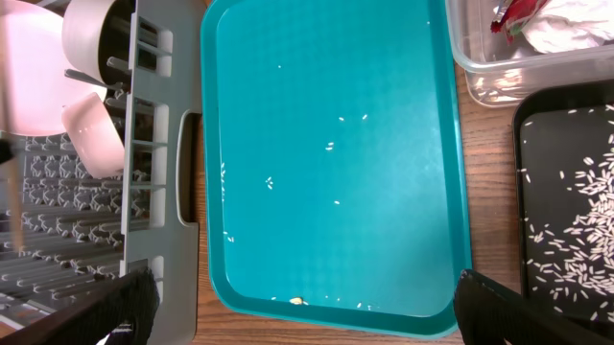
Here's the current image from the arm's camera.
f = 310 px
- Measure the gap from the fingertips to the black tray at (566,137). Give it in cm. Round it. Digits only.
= 27
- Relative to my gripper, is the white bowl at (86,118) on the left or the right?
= left
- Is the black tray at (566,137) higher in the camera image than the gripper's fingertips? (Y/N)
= Y.
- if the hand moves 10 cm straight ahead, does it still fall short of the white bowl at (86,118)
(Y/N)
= Y.
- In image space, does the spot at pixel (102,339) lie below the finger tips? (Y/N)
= Y.
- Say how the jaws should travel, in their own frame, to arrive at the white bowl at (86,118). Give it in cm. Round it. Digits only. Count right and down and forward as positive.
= [-27, 3, 30]
